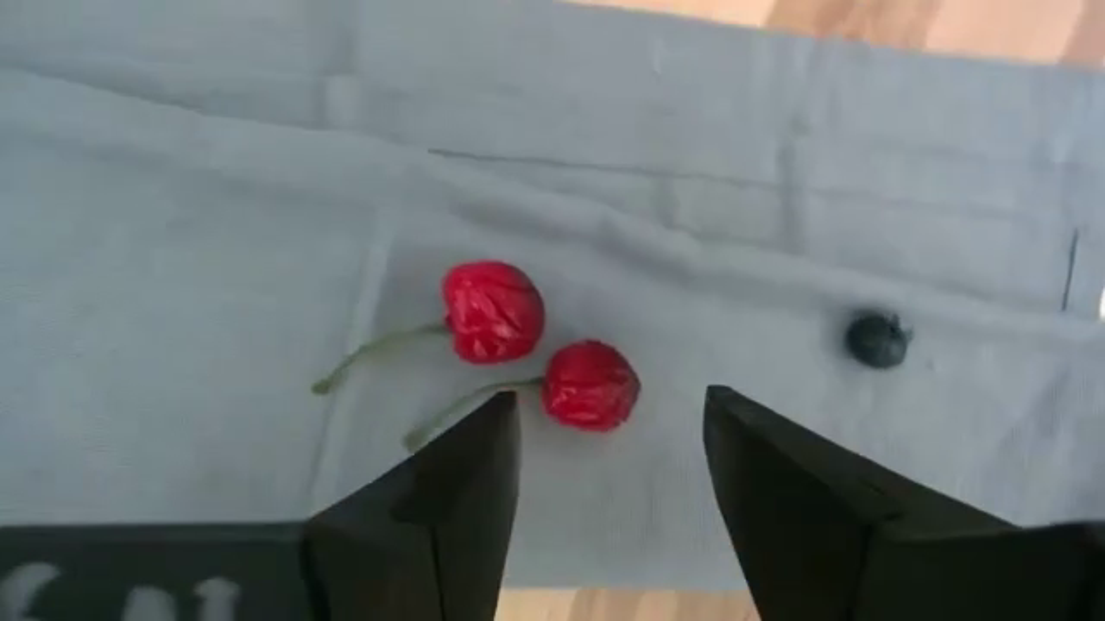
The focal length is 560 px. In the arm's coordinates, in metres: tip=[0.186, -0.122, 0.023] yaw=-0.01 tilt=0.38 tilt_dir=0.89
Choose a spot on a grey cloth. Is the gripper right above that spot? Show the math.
Grey cloth: pixel (209, 259)
Spot straight below the gripper: (584, 396)
Error right in the image ≈ -0.080 m
Error up in the image ≈ 0.031 m
Image right, in the arm's axes = (cos(yaw), sin(yaw)) = (cos(-0.01), sin(-0.01)) = (1.000, -0.010)
Image up, in the arm's axes = (-sin(yaw), cos(yaw)) = (0.010, 1.000)
Move = error right × image right + error up × image up = -0.080 × (1.000, -0.010) + 0.031 × (0.010, 1.000) = (-0.080, 0.032) m
Goal = tip + move = (0.186, -0.122) + (-0.080, 0.032) = (0.106, -0.090) m
Length of the move = √((-0.080)² + 0.032²) = 0.086 m
Lined up (within 0.02 m)? 0.086 ≥ 0.02, so no
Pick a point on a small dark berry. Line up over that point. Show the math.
Small dark berry: pixel (877, 338)
Spot straight below the gripper: (584, 396)
Error right in the image ≈ 0.081 m
Error up in the image ≈ 0.011 m
Image right, in the arm's axes = (cos(yaw), sin(yaw)) = (cos(-0.01), sin(-0.01)) = (1.000, -0.010)
Image up, in the arm's axes = (-sin(yaw), cos(yaw)) = (0.010, 1.000)
Move = error right × image right + error up × image up = 0.081 × (1.000, -0.010) + 0.011 × (0.010, 1.000) = (0.081, 0.010) m
Goal = tip + move = (0.186, -0.122) + (0.081, 0.010) = (0.267, -0.112) m
Length of the move = √(0.081² + 0.010²) = 0.082 m
Lined up to begin with (within 0.02 m)? 0.082 ≥ 0.02, so no
